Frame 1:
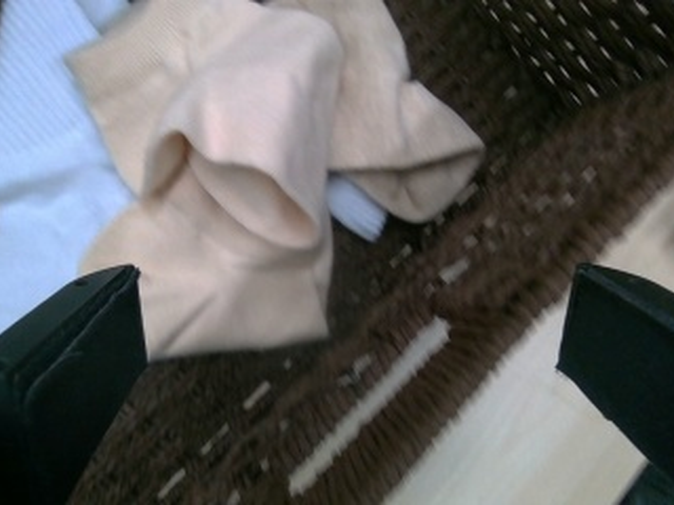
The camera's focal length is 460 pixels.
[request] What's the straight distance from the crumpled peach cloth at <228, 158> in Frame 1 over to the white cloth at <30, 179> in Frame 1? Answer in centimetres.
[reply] 8.4 centimeters
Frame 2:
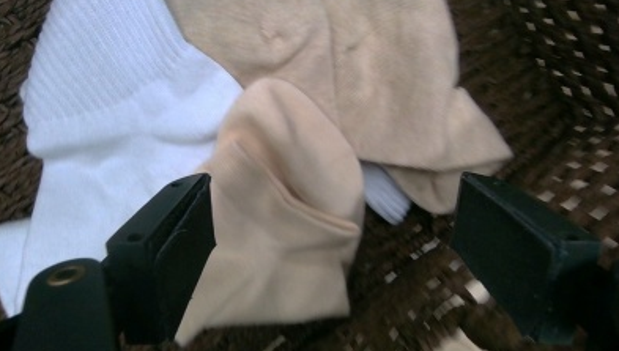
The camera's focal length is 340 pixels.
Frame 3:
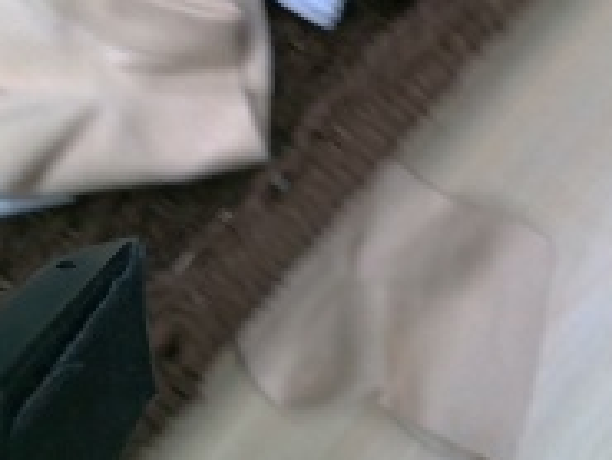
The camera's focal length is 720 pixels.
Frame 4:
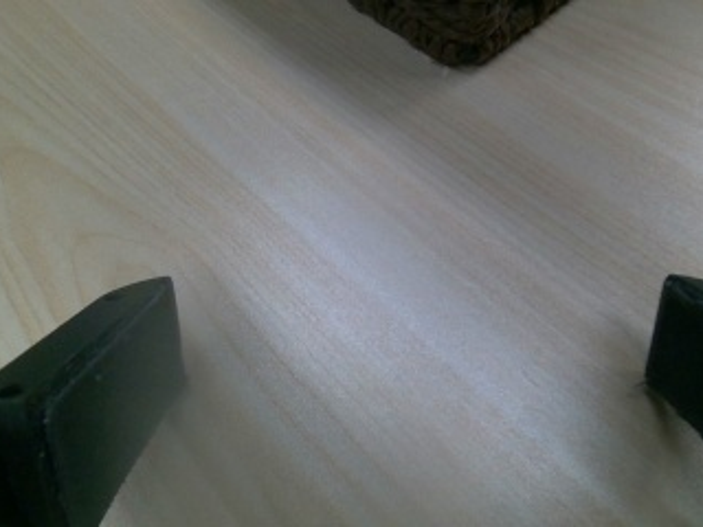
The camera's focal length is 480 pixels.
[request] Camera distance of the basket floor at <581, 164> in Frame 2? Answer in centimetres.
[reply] 16.9 centimeters
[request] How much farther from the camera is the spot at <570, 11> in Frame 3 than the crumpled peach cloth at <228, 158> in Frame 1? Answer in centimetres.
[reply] 9.4 centimeters
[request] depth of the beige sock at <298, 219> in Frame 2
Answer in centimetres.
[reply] 14.4 centimeters
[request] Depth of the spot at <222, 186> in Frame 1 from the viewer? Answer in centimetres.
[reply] 17.7 centimeters
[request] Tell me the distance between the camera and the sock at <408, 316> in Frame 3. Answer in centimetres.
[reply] 25.8 centimeters
